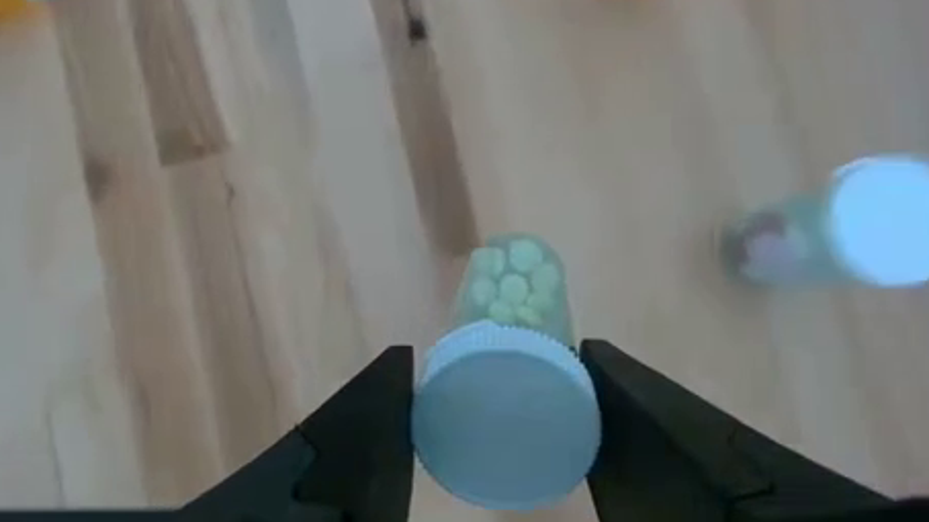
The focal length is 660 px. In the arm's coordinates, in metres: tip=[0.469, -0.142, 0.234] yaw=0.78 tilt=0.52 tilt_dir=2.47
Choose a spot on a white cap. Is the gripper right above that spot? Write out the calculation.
White cap: at (504, 416)
Where the gripper would land: (490, 371)
Error right in the picture ≈ 0.001 m
Error up in the picture ≈ -0.006 m
Picture right, in the arm's axes = (cos(yaw), sin(yaw)) = (cos(0.78), sin(0.78)) = (0.711, 0.703)
Picture up, in the arm's axes = (-sin(yaw), cos(yaw)) = (-0.703, 0.711)
Move = error right · picture right + error up · picture up = 0.001 · (0.711, 0.703) + (-0.006) · (-0.703, 0.711) = (0.005, -0.004) m
Goal = tip + move = (0.469, -0.142) + (0.005, -0.004) = (0.474, -0.146) m
Distance to move = √(0.005² + (-0.004)²) = 0.006 m
Lined up (within 0.02 m)? 0.006 < 0.02, so yes
